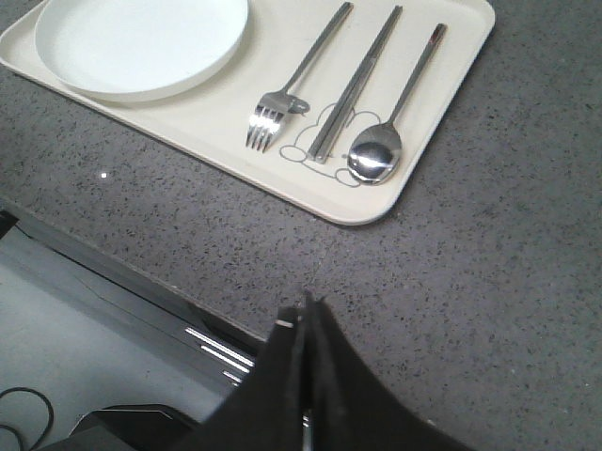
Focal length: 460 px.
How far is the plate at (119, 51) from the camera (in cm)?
39.0
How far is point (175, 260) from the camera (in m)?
0.312
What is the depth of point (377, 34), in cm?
40.7
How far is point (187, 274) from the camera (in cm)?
30.7
